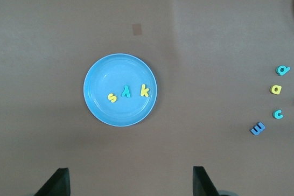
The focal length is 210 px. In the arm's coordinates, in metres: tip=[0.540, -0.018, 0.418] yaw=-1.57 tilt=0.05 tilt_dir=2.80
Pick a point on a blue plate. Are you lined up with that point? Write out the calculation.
Blue plate: pixel (119, 67)
Spot straight below the gripper: (144, 94)
Error right in the image ≈ -0.067 m
Error up in the image ≈ 0.075 m
Image right, in the arm's axes = (cos(yaw), sin(yaw)) = (cos(-1.57), sin(-1.57)) = (0.001, -1.000)
Image up, in the arm's axes = (-sin(yaw), cos(yaw)) = (1.000, 0.001)
Move = error right × image right + error up × image up = -0.067 × (0.001, -1.000) + 0.075 × (1.000, 0.001) = (0.075, 0.067) m
Goal = tip + move = (0.540, -0.018) + (0.075, 0.067) = (0.615, 0.049) m
Distance to move = √(0.075² + 0.067²) = 0.101 m
Lined up (within 0.02 m)? 0.101 ≥ 0.02, so no
